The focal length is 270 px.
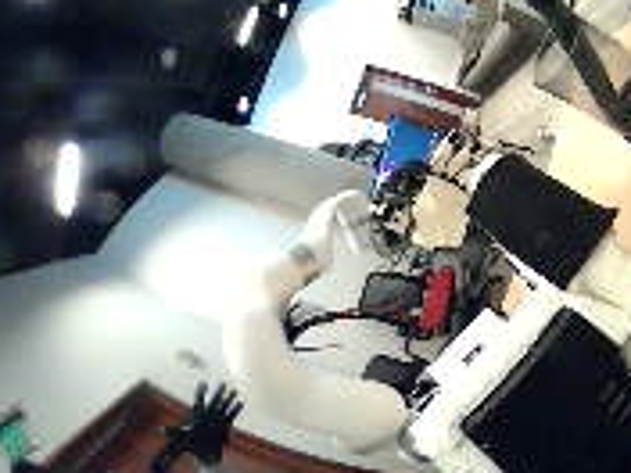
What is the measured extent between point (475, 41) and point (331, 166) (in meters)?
2.859

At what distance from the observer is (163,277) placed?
217.1cm

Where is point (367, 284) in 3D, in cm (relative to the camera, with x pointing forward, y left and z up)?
(231.4, -43.8, -42.6)

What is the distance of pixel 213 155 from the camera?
106.98 inches

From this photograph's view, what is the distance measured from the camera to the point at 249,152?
2.644 m

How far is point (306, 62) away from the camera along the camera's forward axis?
3.874m

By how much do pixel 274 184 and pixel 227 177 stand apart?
0.505 metres

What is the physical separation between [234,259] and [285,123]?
2.598 meters

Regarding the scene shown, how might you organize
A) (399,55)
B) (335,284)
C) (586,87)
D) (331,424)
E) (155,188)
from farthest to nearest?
1. (399,55)
2. (155,188)
3. (335,284)
4. (331,424)
5. (586,87)

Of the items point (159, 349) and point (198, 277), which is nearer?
point (159, 349)

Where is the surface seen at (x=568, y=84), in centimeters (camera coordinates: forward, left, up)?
(20.1, -29.5, 18.8)

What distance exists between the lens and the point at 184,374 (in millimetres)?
1580

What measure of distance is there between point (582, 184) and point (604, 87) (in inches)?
12.34

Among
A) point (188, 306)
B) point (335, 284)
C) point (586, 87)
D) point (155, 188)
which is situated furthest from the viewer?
point (155, 188)

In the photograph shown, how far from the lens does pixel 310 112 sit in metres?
3.982

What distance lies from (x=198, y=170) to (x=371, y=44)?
3197 millimetres

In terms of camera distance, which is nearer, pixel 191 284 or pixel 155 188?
pixel 191 284

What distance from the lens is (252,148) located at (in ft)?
8.640

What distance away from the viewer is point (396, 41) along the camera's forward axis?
11.567 feet

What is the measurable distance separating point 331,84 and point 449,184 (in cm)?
413.7

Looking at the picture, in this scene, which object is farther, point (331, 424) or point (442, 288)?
point (442, 288)

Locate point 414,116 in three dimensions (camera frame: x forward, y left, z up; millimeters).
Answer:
(3719, -1449, 1861)

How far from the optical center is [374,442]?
0.360 meters
